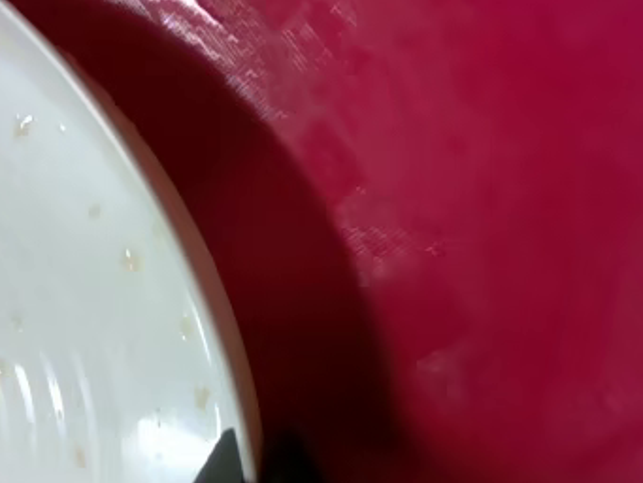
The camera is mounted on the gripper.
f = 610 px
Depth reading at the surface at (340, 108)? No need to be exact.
The camera is 9 cm from the surface at (340, 108).
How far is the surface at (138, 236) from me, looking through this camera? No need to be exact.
I'd say 9 cm.
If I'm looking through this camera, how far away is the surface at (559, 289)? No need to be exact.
About 8 cm from the camera.
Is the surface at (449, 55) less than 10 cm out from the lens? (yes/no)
Yes.
